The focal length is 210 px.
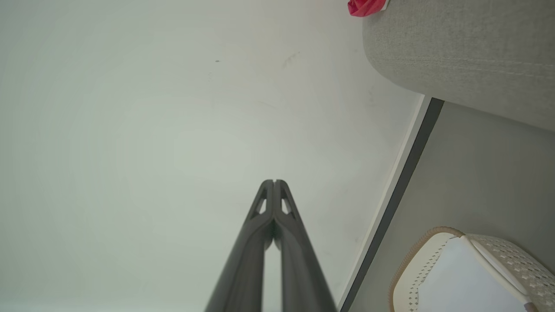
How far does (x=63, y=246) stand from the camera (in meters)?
0.690

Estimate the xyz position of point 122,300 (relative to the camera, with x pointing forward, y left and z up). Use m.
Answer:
(0.844, 0.626, -0.530)

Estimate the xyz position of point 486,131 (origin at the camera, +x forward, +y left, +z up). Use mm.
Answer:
(443, -474, 92)

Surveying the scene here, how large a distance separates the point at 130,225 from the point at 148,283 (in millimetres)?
296

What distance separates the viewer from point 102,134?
53.4 cm

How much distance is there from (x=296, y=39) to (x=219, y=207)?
510 mm

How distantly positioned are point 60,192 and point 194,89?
515 mm

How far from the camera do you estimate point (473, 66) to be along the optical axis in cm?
17.3

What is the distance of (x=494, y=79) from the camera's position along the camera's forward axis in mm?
162

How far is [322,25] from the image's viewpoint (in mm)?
459

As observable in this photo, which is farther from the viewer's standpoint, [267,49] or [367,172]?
[367,172]

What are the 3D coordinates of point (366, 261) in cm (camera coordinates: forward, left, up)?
(82.1, -36.6, -35.6)

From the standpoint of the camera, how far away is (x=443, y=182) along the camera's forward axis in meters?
0.545

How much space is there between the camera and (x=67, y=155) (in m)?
0.548

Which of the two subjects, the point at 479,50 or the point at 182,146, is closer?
the point at 479,50

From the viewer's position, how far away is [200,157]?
1.925 feet

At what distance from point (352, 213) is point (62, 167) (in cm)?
87.8

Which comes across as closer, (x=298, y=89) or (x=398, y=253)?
(x=298, y=89)

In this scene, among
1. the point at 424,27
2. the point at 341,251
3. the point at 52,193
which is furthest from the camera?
the point at 341,251

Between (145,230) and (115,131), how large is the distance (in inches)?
13.24

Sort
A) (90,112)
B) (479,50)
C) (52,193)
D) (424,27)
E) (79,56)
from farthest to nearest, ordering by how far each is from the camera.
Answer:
(52,193), (90,112), (79,56), (424,27), (479,50)

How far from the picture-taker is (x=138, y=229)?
68.3 cm

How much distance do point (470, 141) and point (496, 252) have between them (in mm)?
279
